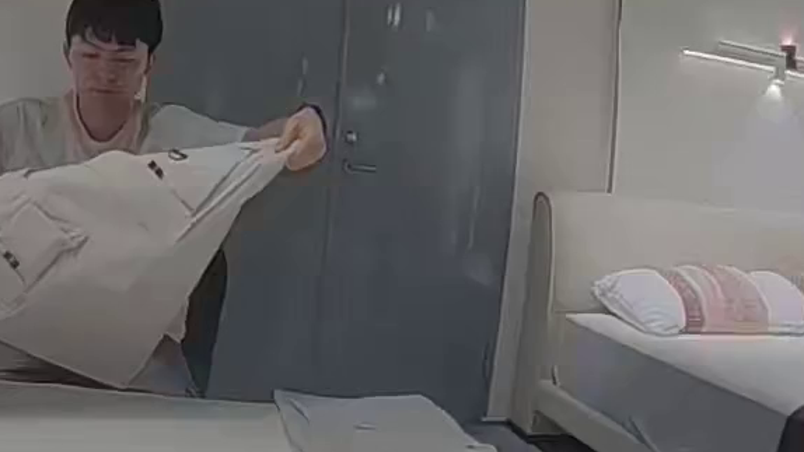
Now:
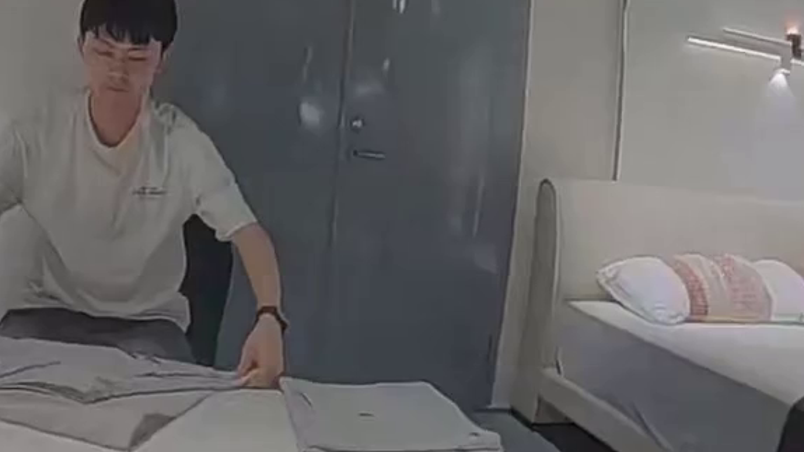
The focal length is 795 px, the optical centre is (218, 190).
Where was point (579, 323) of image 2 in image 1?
[575, 336]
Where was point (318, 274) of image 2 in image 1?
[314, 287]
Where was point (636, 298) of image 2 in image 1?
[632, 310]
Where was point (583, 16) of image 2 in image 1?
[578, 28]
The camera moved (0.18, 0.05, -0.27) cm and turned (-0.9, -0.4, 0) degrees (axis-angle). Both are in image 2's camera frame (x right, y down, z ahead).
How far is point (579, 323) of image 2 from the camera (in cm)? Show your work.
In image 1: (575, 336)
Lens distortion: too large to triangulate
Estimated depth ≈ 259.0 cm
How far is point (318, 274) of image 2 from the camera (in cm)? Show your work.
In image 1: (314, 287)
Lens distortion: small
Corrected for the turn = (314, 287) rotated by (0.9, 0.4, 0) degrees = (319, 274)
Parallax in x = 319 − 318 = 1 px, too small to triangulate
Estimated depth ≈ 293.3 cm
